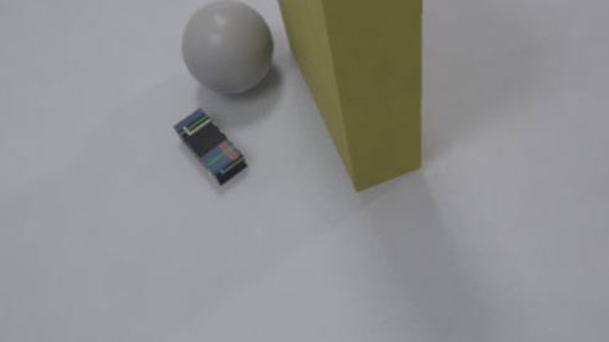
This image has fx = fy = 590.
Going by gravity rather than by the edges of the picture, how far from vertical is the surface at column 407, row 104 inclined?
0°
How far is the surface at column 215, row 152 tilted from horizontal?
0°
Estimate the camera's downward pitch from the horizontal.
57°
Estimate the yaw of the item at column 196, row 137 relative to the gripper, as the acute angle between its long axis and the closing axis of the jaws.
52°
